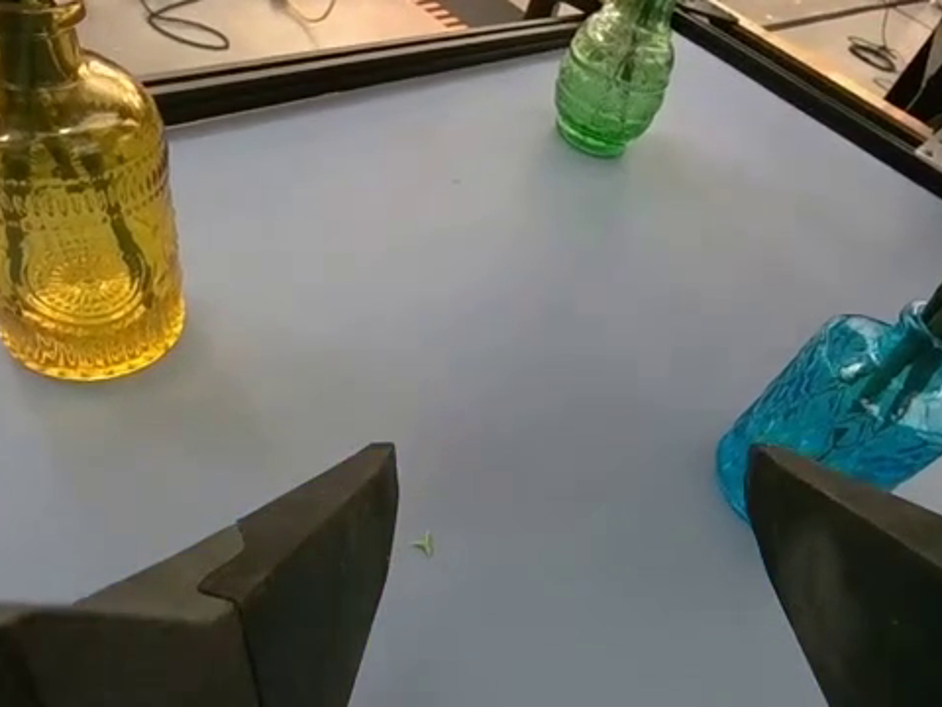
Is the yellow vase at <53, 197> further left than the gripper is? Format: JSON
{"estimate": true}
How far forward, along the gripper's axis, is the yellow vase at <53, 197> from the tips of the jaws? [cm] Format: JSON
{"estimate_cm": 9.5}
